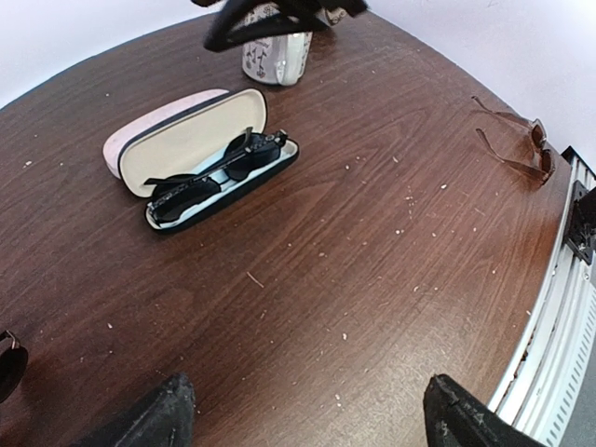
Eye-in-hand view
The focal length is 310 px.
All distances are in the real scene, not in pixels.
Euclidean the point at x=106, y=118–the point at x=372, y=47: 46 cm
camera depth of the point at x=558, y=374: 26 cm
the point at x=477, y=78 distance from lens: 54 cm
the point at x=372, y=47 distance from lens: 50 cm
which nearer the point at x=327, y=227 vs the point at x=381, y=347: The point at x=381, y=347
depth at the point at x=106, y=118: 31 cm
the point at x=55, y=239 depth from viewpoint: 24 cm
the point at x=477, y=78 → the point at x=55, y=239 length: 76 cm
